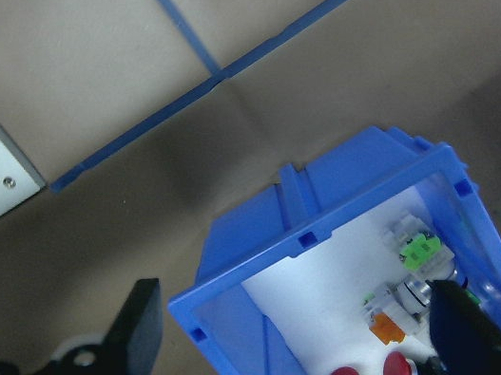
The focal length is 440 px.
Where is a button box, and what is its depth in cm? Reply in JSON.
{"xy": [323, 233], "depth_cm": 27.0}
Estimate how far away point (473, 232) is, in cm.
27.2
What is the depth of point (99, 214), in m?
0.412
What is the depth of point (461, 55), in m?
0.376
